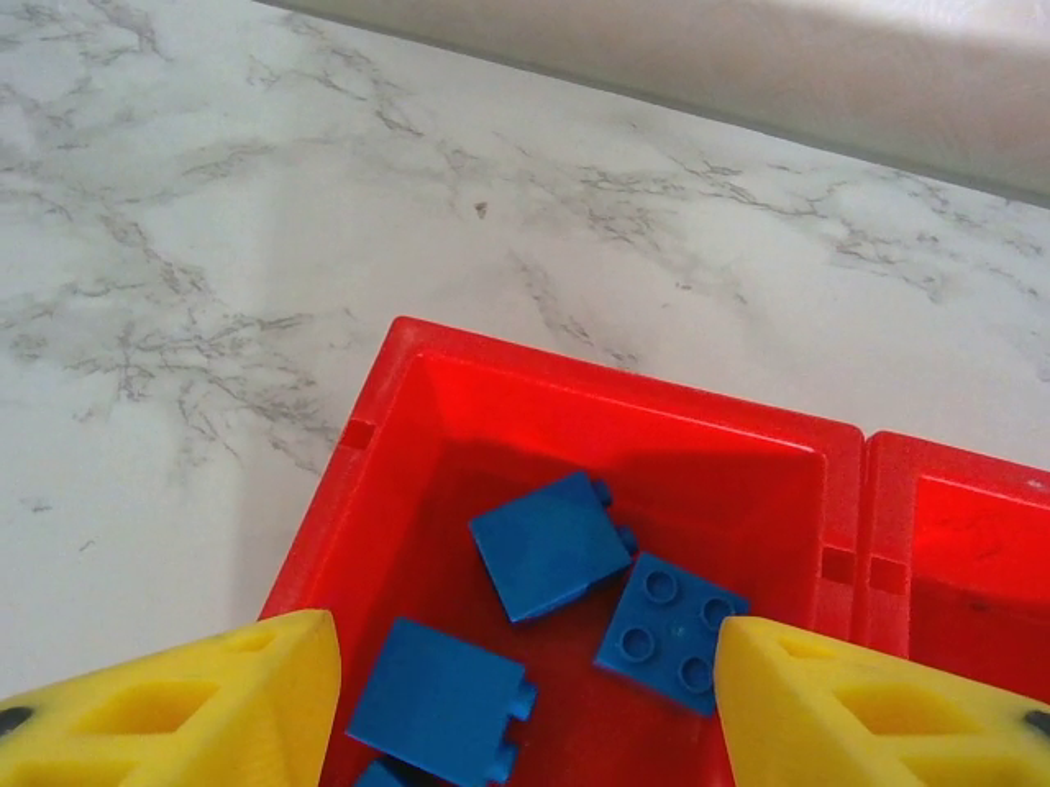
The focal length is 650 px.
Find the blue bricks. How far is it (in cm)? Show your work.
Location: (661, 620)
Opposite edges: (651, 687), (700, 578)
Span in the image = √((700 − 651)² + (687 − 578)²) = 120 px
Physical span ≈ 3.1 cm
Distance from the camera = focal length × physical span / span in the image = 650 × 3.1 / 120 = 16.8 cm
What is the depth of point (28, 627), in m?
0.213
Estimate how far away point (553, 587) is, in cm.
17.9
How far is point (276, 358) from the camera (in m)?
0.256
